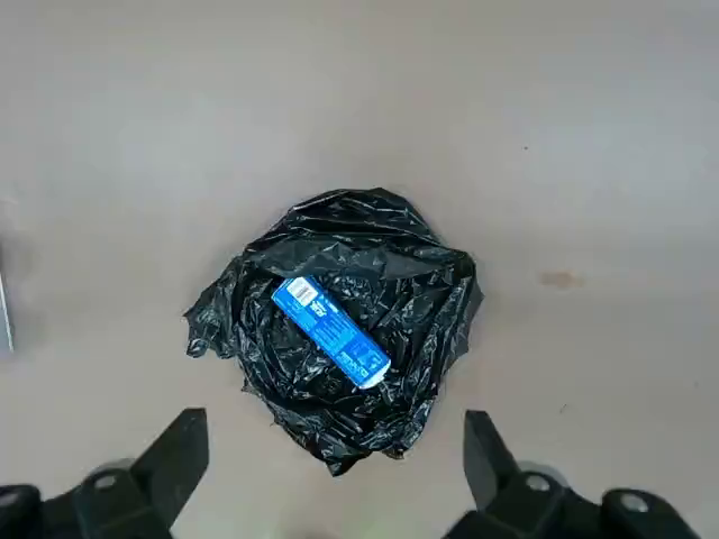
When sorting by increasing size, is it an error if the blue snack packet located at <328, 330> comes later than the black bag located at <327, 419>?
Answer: yes
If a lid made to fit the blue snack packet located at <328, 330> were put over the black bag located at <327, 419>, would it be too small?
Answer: yes
